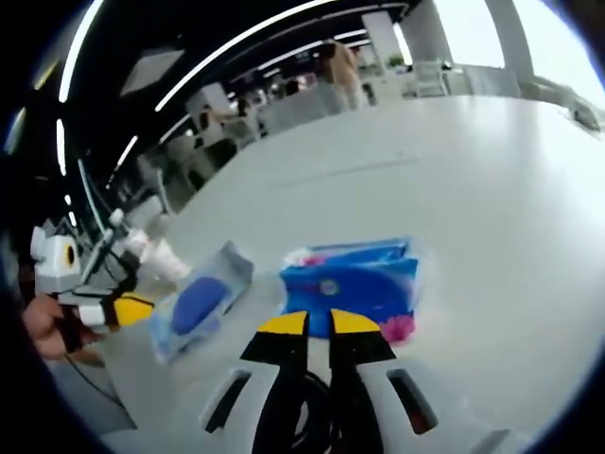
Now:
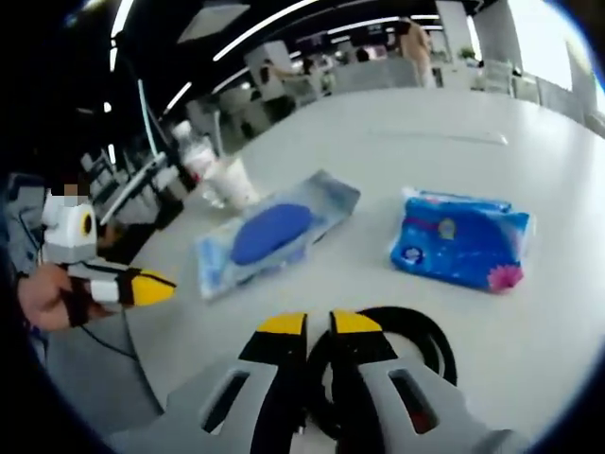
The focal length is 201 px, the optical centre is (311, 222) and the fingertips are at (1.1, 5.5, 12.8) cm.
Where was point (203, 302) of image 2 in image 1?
[160, 366]
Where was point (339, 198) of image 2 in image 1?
[239, 270]
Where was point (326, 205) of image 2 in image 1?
[232, 277]
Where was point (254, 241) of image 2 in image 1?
[186, 313]
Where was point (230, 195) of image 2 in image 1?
[163, 272]
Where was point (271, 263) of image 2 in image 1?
[199, 333]
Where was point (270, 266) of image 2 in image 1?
[198, 336]
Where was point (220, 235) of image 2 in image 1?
[163, 309]
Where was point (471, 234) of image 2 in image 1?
[356, 289]
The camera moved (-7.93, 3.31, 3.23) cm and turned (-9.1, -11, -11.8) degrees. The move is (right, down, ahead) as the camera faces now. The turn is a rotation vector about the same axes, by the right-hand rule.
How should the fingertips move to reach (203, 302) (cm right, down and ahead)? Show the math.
In image 1: (160, 366)
Lens distortion: too large to triangulate
Depth by eye ≈ 20.1 cm
Right of the camera ≈ -12.8 cm
Down from the camera ≈ 9.6 cm
Offset = (right, down, depth) − fingertips = (-12.8, 9.6, 20.1) − (1.1, 5.5, 12.8) = (-13.9, 4.1, 7.3) cm
Between the fingers? no
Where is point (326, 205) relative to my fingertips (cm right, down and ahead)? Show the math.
In image 1: (232, 277)
Lens distortion: too large to triangulate
Depth by eye ≈ 23.3 cm
Right of the camera = (x − centre x) × depth / focal length = (326 − 311) × 23.3 / 201 = 1.7 cm
Down from the camera = (y − centre y) × depth / focal length = (205 − 222) × 23.3 / 201 = -2.0 cm
Offset = (right, down, depth) − fingertips = (1.7, -2.0, 23.3) − (1.1, 5.5, 12.8) = (0.6, -7.5, 10.5) cm
Between the fingers? no
